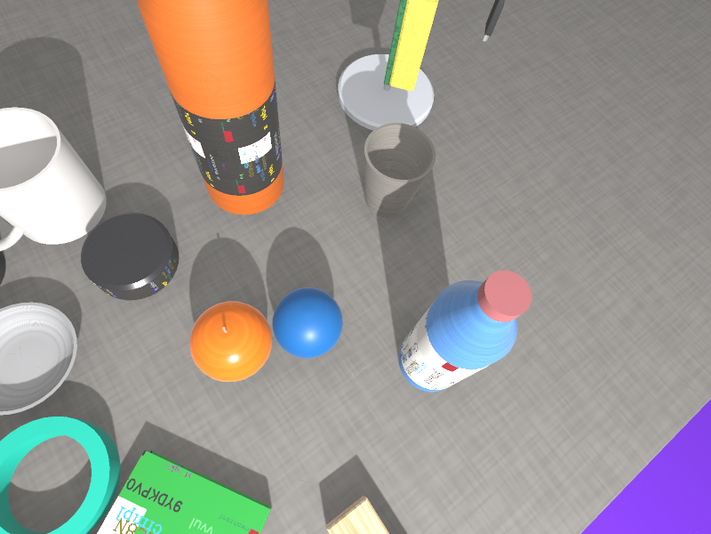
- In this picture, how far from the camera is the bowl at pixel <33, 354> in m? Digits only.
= 0.43
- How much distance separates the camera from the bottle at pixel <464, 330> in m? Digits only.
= 0.31
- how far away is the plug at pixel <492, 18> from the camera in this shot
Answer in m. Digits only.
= 0.45
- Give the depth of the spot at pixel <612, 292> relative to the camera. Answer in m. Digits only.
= 0.51
